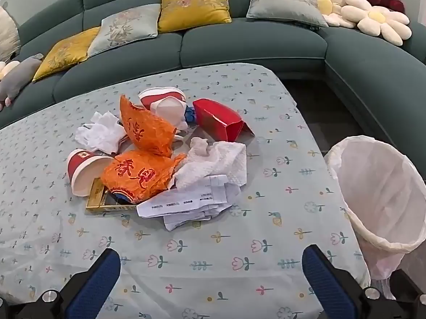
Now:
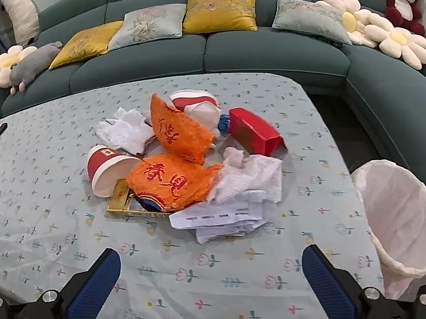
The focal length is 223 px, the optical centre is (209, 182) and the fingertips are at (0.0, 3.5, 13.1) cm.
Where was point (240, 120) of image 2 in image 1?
[203, 110]
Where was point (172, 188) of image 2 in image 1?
[140, 181]
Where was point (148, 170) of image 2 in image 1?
[119, 167]
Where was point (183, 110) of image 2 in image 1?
[149, 107]
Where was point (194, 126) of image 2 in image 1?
[156, 121]
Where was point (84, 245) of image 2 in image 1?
[68, 242]
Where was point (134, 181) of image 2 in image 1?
[107, 178]
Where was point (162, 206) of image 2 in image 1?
[131, 198]
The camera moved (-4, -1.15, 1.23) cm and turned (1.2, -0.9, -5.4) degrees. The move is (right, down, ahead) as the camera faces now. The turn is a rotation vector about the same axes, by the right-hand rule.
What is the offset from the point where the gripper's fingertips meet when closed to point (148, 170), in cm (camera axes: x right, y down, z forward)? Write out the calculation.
In image 1: (119, 167)
Lens distortion: too large to triangulate
Depth ≈ 28.8 cm
Right of the camera = (x - centre x) * depth / focal length = (148 - 209) * 28.8 / 223 = -7.9 cm
Down from the camera = (y - centre y) * depth / focal length = (170 - 182) * 28.8 / 223 = -1.5 cm
Offset = (right, down, depth) - fingertips = (-7.9, -1.5, 28.8) - (0.0, 3.5, 13.1) = (-7.9, -5.0, 15.7) cm
Between the fingers? no
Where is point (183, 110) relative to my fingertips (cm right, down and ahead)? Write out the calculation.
In image 1: (149, 107)
Lens distortion: too large to triangulate
Depth ≈ 33.3 cm
Right of the camera ≈ -4.0 cm
Down from the camera ≈ -11.2 cm
Offset = (right, down, depth) - fingertips = (-4.0, -11.2, 33.3) - (0.0, 3.5, 13.1) = (-4.0, -14.7, 20.2) cm
Between the fingers? no
